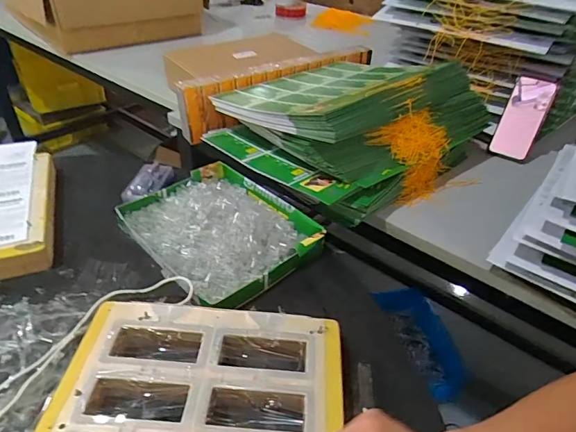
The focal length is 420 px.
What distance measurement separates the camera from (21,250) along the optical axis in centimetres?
55.8

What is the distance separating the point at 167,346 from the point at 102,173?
46.1 cm

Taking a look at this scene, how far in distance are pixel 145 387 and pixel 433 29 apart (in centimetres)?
87.6

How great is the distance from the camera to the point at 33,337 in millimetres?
494

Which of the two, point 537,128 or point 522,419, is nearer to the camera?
point 522,419

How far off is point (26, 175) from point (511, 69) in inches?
36.81

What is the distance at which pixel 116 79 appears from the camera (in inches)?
46.65

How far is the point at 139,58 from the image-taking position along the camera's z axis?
1.261 metres

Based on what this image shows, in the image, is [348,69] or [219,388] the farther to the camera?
[348,69]

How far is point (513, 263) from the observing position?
0.572 metres

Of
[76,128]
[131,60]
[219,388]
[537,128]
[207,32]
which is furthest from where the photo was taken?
[76,128]

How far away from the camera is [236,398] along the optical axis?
0.415 meters

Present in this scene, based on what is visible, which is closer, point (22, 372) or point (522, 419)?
point (522, 419)

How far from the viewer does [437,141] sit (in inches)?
29.13

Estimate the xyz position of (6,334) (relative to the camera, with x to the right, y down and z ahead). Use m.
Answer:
(-0.329, 0.138, 0.496)

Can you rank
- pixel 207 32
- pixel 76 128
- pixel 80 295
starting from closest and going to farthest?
pixel 80 295 → pixel 207 32 → pixel 76 128

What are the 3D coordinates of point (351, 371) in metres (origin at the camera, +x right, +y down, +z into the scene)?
(0.072, 0.177, 0.482)

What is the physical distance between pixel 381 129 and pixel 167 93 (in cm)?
63.2

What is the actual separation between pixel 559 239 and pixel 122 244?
1.940 ft

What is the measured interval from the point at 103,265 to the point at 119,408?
246 mm

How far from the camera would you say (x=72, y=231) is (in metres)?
0.643

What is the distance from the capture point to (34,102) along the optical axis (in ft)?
7.517

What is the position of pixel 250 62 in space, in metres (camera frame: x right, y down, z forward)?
(-0.095, -0.386, 1.065)
